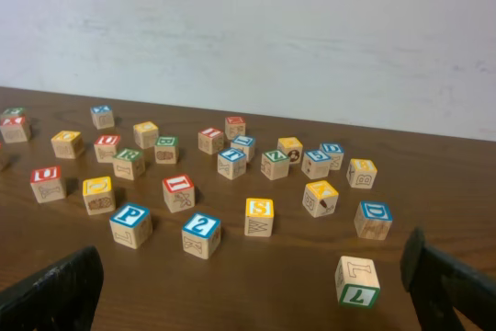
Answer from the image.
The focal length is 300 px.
How much further along its pointing direction must the tool tip go to reach the level of the cube located at (355, 275)? No need to be exact.
5 inches
find the forward offset of the yellow block located at (96, 185) from the fingertips along the approach axis
No need to be exact.
9 inches
Please state the horizontal and vertical adjustment that aligns the gripper's axis with the cube located at (355, 275). No need to be exact.
4 inches right, 5 inches down
Align with the yellow block located at (96, 185): left or right?
left
